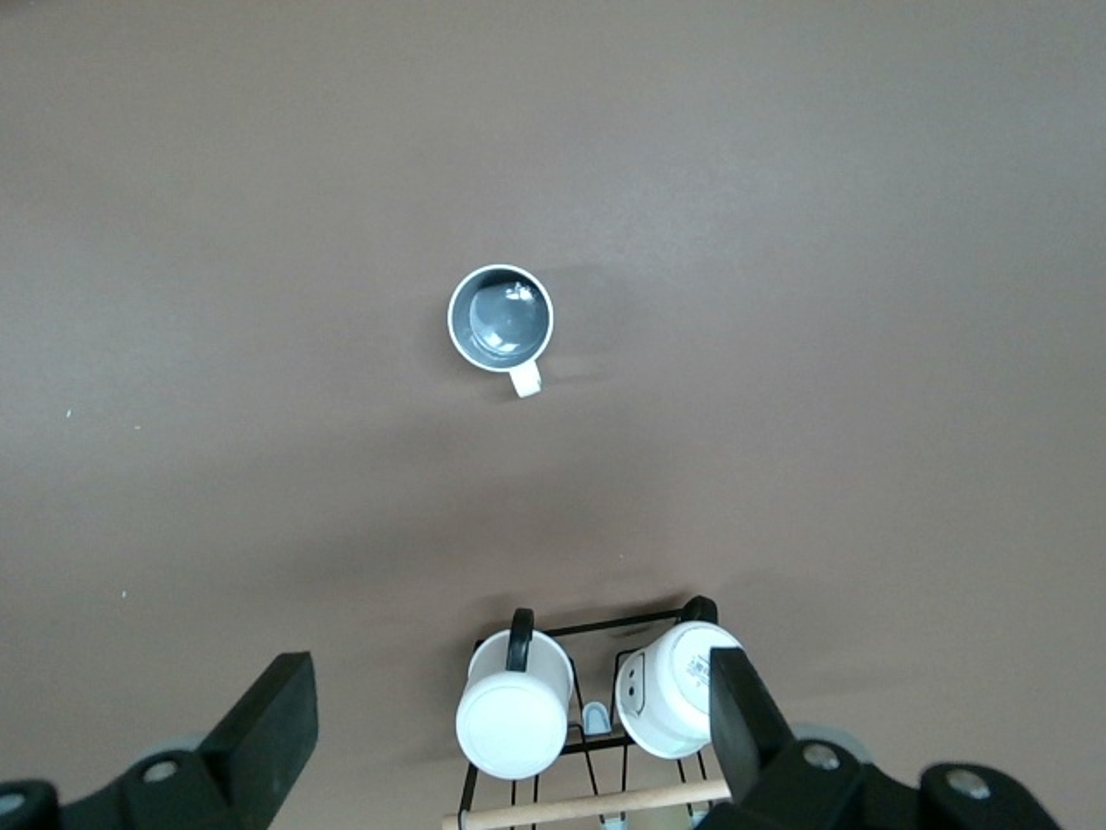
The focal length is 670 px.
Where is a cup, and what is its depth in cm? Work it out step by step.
Position in the image: (502, 310)
Edges: (448, 317), (548, 337)
Size in the image = √((548 - 448)² + (337 - 317)²) = 102 px
Actual size ≈ 9.3 cm
Depth = focal length · actual size / size in the image = 670 · 9.3 / 102 = 61.1 cm
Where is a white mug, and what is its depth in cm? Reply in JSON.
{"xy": [662, 687], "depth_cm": 51.4}
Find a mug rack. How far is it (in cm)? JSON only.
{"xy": [697, 787], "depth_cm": 51.6}
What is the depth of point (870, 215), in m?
0.590
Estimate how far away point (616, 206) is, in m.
0.592
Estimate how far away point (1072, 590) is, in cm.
64.5
